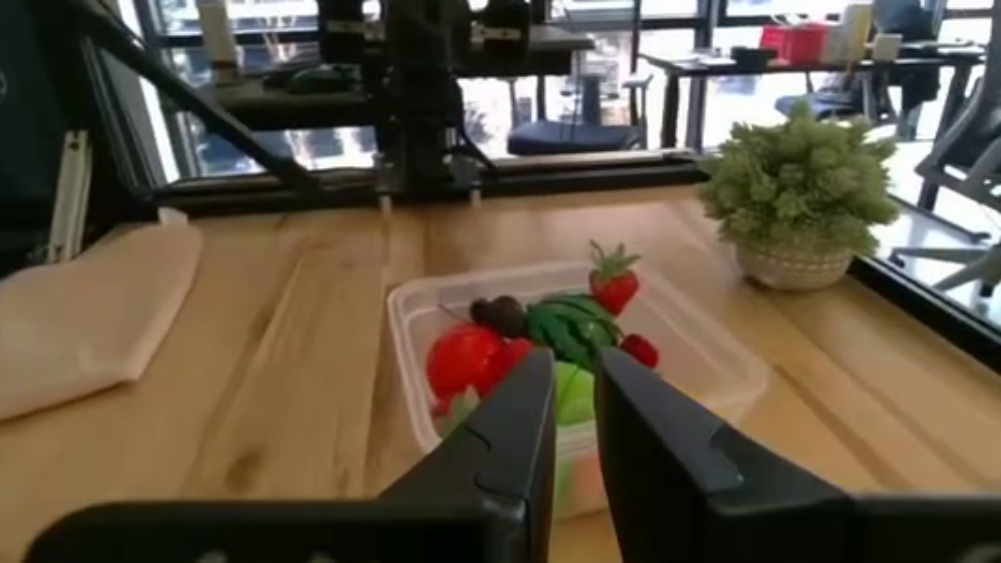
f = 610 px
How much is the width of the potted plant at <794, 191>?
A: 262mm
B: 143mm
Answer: B
